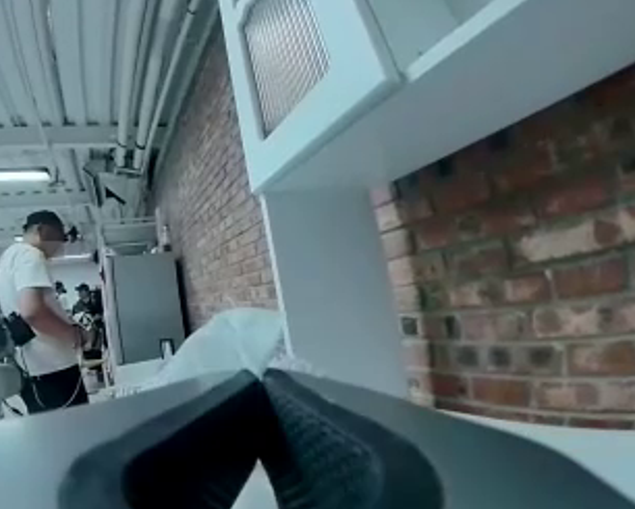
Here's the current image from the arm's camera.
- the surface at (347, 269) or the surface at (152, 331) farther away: The surface at (152, 331)
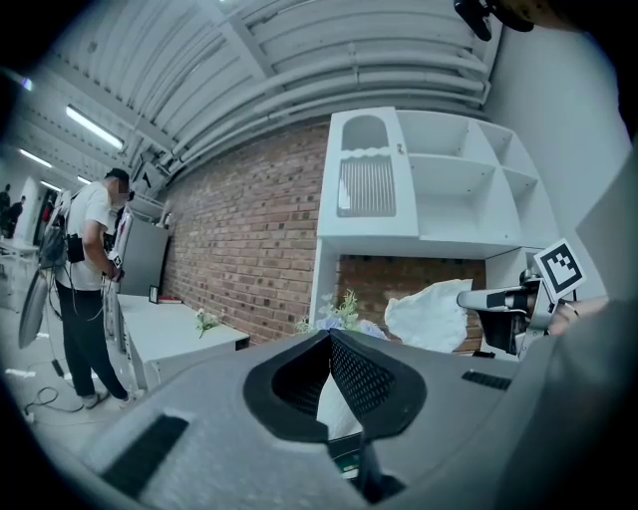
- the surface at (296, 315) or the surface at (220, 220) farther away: The surface at (220, 220)
